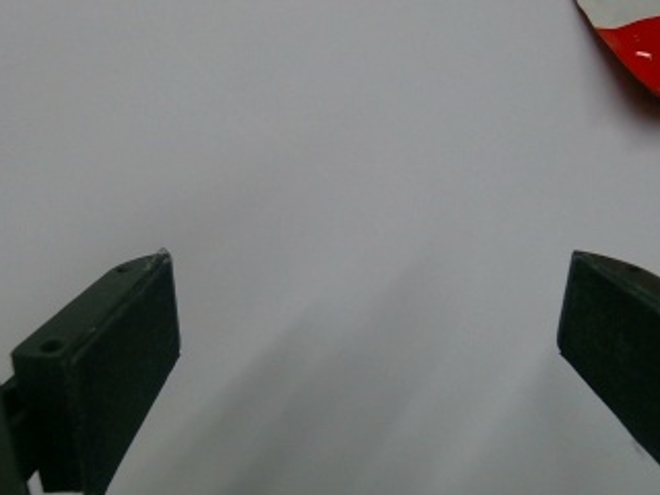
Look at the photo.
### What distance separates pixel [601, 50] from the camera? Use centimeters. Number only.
22.1

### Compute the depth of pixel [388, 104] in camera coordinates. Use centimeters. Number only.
20.0

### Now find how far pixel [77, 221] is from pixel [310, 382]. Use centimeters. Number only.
10.7

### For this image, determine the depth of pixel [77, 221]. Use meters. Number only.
0.165

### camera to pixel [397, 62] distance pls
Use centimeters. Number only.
21.5

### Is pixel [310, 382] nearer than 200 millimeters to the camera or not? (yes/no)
yes

